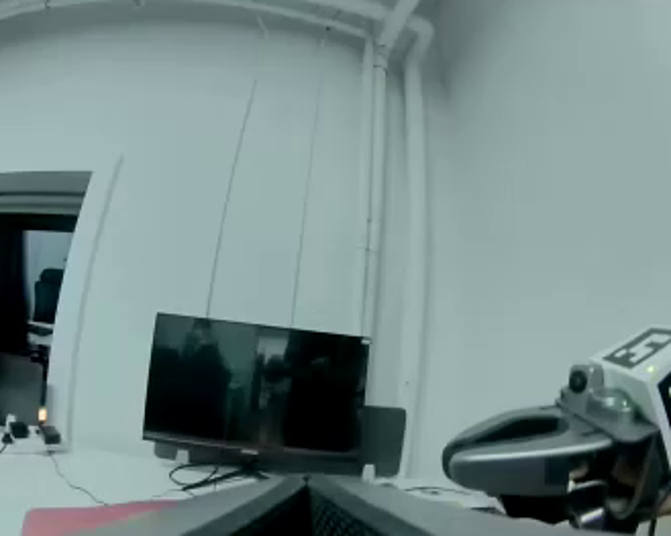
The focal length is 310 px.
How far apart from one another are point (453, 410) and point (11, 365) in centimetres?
157.1

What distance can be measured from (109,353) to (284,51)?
161.4cm

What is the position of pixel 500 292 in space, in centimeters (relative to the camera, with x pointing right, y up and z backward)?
(55.2, -6.7, -98.6)

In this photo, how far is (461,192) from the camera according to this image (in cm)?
128.2

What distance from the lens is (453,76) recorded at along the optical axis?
1.533m

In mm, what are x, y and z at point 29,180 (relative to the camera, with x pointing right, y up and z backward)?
(-1364, 480, -1024)

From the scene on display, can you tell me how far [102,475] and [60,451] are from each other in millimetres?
231

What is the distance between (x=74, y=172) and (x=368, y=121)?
1.273m

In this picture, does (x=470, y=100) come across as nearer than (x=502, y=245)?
No

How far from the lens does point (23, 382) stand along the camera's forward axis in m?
0.676

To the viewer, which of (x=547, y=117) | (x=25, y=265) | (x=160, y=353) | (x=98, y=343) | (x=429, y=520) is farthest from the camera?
(x=25, y=265)

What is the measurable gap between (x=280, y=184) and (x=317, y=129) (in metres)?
0.335

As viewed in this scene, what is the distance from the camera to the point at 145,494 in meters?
0.529

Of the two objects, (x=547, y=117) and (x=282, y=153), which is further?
(x=282, y=153)

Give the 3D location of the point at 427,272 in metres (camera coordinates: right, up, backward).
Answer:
(0.346, -0.010, -1.165)

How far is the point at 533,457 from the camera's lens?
0.484 ft

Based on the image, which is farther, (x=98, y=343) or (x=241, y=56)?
(x=241, y=56)

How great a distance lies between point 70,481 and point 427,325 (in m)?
1.203

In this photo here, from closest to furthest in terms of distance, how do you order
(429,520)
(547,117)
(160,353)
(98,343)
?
(429,520)
(160,353)
(98,343)
(547,117)

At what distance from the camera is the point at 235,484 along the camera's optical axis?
69.6 cm

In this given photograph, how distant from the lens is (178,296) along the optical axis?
1.002 meters

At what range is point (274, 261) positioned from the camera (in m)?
1.128

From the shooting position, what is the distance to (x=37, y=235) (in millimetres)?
1181
